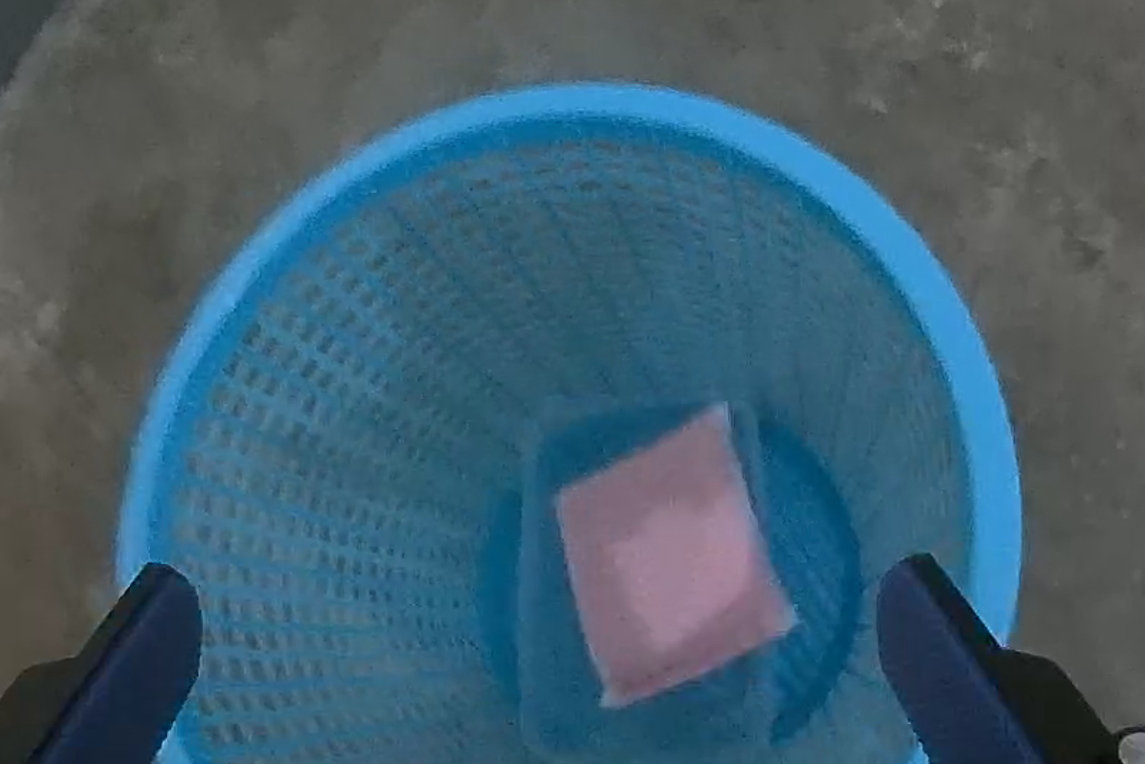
[request] Edge to edge, how wide is the pink sponge located at <664, 543>?
[reply] 8.2 cm
[request] Distance of the pink sponge located at <664, 543> from the lens?
[reply] 34.9 cm
